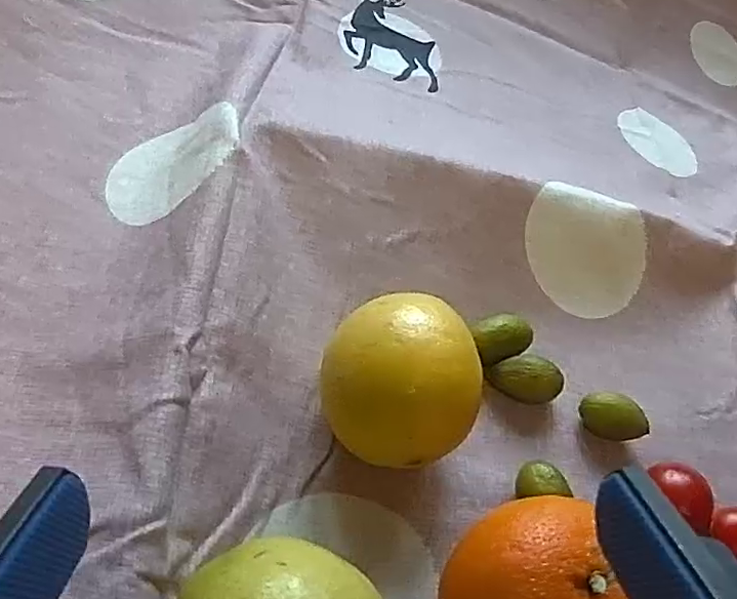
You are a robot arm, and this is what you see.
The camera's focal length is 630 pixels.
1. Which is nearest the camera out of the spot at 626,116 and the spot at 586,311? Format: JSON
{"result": "spot at 586,311"}
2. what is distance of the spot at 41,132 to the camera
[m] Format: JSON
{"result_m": 0.254}
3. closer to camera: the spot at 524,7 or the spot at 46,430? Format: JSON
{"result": "spot at 46,430"}
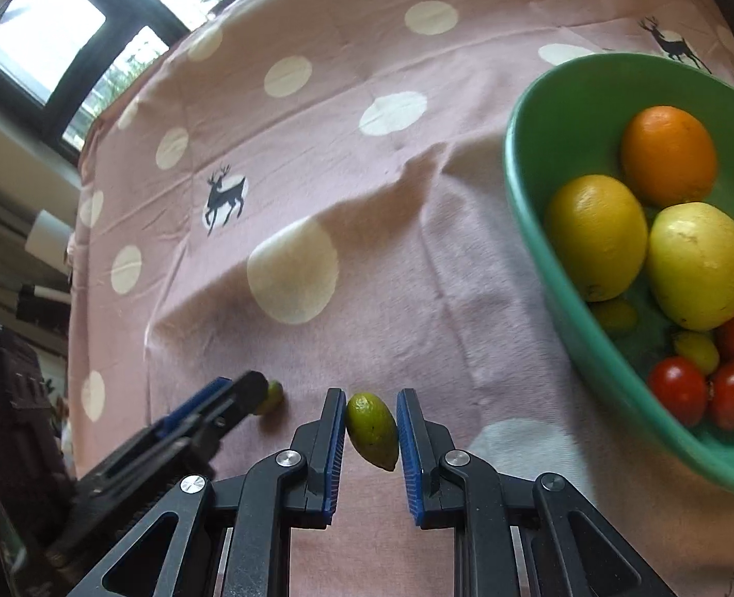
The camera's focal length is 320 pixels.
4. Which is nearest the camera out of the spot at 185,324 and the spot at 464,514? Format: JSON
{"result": "spot at 464,514"}
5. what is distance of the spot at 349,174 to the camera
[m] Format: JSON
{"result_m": 0.243}
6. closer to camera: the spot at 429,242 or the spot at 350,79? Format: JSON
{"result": "spot at 429,242"}
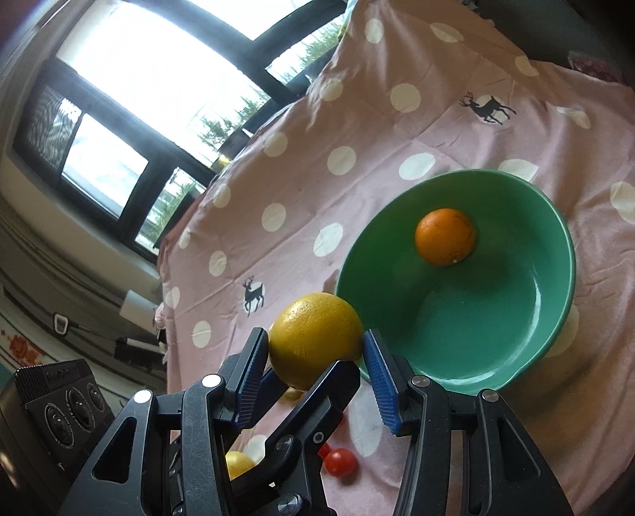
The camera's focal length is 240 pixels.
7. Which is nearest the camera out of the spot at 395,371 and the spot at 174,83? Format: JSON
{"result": "spot at 395,371"}
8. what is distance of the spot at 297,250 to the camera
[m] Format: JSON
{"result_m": 0.475}
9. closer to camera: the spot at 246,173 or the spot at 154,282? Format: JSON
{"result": "spot at 246,173"}
